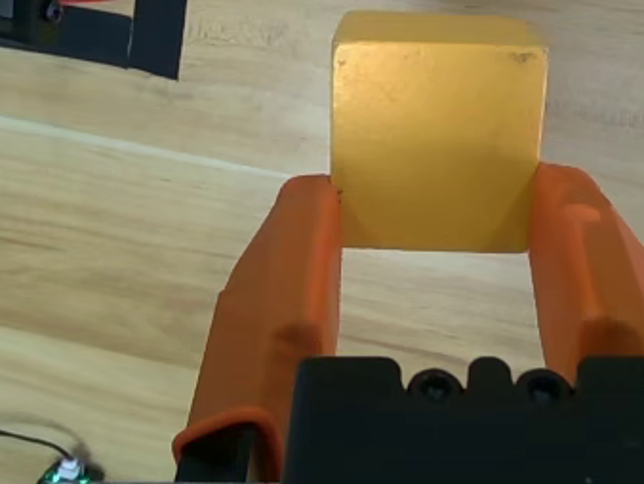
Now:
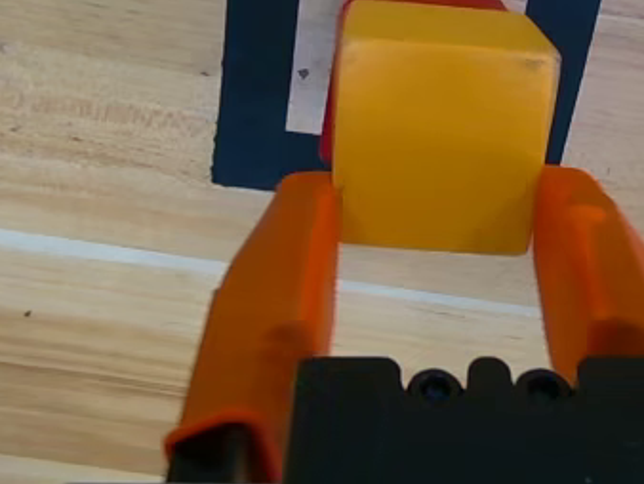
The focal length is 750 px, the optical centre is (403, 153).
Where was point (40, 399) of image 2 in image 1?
out of view
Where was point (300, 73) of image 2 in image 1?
out of view
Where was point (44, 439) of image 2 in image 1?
out of view
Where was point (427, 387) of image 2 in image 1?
on the gripper
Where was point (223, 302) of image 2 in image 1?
on the gripper
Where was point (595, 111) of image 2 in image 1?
out of view
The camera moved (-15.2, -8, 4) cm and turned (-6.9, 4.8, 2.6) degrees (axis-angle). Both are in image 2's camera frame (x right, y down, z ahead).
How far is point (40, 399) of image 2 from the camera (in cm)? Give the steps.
Same point in image 1: out of view, so can't triangulate
Estimated depth ≈ 25.6 cm
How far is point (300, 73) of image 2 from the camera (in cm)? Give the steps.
Same point in image 1: out of view, so can't triangulate
Estimated depth ≈ 21.3 cm
